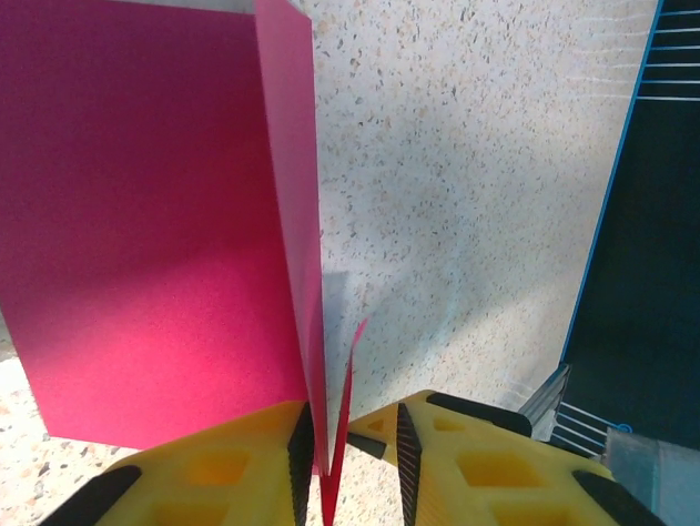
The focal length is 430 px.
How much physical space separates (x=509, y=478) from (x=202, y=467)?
0.049 m

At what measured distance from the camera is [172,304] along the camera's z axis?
0.117m

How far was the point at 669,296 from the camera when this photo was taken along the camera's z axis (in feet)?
1.775

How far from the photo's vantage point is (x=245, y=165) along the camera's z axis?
119mm

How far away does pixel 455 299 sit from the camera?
0.265 m

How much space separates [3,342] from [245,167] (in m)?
0.069

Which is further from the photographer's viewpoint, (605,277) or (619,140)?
(605,277)

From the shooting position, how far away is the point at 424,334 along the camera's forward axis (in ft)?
0.809

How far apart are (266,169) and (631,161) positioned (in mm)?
582

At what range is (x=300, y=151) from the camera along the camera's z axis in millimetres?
137

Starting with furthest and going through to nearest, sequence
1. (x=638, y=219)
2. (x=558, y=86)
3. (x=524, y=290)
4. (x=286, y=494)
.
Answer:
(x=638, y=219)
(x=524, y=290)
(x=558, y=86)
(x=286, y=494)

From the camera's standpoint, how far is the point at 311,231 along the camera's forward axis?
0.152 meters

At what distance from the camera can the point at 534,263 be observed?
368mm

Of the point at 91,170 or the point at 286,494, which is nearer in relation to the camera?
the point at 286,494

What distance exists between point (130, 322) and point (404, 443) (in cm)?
7.5

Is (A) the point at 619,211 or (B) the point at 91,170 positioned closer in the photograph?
(B) the point at 91,170

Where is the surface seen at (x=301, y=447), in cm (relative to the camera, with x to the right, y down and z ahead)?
(-0.9, 3.3, 7.6)

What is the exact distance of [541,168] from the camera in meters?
0.320

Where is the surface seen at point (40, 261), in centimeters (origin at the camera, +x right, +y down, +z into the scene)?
(-6.7, 0.0, 9.3)

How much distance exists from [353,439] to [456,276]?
123mm

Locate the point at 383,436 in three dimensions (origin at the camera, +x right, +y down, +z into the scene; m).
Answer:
(0.013, 0.067, 0.166)

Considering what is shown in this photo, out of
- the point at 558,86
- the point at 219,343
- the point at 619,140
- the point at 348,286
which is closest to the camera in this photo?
the point at 219,343

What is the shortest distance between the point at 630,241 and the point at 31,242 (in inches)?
25.20
